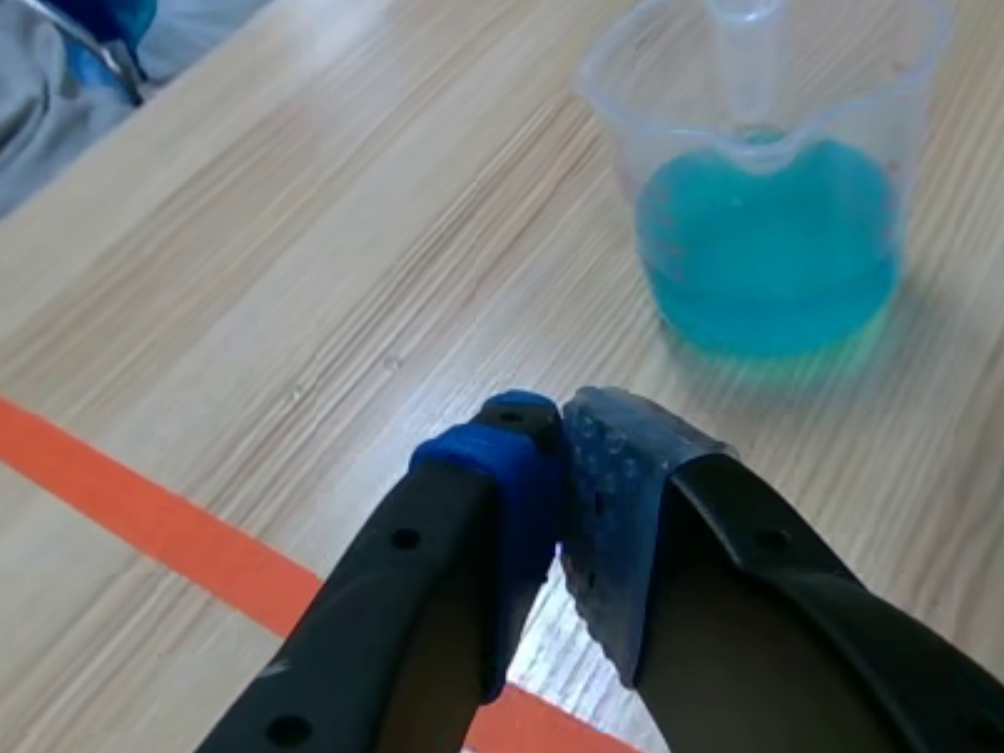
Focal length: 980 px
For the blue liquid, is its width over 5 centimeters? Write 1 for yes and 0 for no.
1

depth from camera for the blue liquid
roughly 26.3 centimeters

